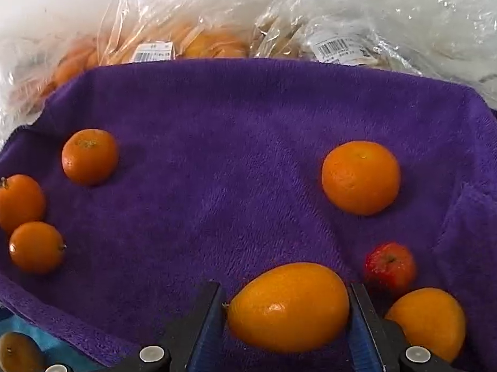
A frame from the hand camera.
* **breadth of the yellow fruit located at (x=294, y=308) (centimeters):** 3.9
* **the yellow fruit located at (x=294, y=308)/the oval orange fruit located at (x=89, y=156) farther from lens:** oval orange fruit
